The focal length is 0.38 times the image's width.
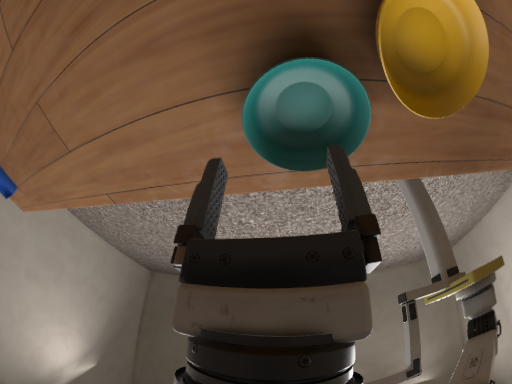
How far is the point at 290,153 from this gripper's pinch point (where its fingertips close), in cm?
12.7

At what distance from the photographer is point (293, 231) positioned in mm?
2062

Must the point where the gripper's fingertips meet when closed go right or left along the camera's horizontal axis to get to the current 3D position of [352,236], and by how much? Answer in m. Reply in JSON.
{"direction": "right", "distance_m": 0.022}

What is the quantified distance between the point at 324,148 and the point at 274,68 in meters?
0.128

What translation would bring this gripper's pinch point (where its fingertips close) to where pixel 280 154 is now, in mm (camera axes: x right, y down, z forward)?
(18, -26, 115)

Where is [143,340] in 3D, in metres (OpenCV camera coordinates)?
(-2.563, 3.384, 3.052)

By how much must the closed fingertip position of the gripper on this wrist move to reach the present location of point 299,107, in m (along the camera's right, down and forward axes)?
(0.039, -0.078, 0.085)

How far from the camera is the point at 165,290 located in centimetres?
386.3

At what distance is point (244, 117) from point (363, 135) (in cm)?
13.4

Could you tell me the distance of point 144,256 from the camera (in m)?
3.309

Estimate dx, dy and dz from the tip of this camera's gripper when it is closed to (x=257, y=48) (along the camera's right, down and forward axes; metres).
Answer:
(-0.011, -0.129, 0.040)

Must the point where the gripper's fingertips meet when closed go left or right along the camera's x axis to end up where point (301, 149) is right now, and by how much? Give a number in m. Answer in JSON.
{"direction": "right", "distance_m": 0.047}

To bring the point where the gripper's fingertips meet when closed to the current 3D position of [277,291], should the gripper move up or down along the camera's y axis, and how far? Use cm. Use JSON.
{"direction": "down", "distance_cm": 5.3}

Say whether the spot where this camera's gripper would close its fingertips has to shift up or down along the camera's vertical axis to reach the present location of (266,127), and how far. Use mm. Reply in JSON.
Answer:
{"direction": "up", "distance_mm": 57}

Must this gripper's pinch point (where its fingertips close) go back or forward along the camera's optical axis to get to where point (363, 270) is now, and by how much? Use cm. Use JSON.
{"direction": "back", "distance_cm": 7.3}

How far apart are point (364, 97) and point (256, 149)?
133mm

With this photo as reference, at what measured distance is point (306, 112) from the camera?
21.7 centimetres

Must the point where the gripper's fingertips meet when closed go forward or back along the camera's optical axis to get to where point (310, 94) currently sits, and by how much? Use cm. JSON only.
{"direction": "forward", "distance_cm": 7.0}

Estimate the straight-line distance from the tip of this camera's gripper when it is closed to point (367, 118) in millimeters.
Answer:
132

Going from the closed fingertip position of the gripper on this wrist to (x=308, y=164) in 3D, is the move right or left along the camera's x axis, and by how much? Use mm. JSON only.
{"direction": "right", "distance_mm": 54}
